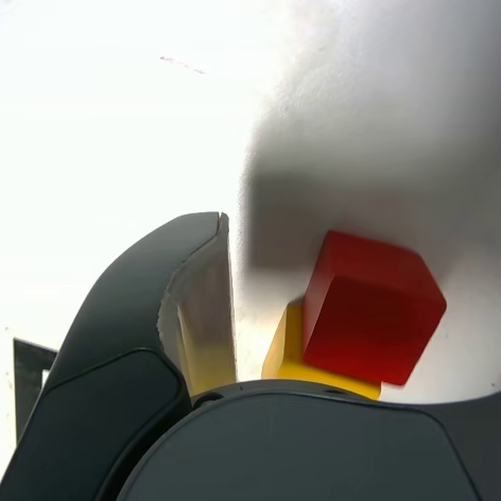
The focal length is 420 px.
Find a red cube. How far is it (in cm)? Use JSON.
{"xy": [372, 305], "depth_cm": 14.3}
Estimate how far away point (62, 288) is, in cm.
21.4
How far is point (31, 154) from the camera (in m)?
0.184
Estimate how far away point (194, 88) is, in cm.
16.0
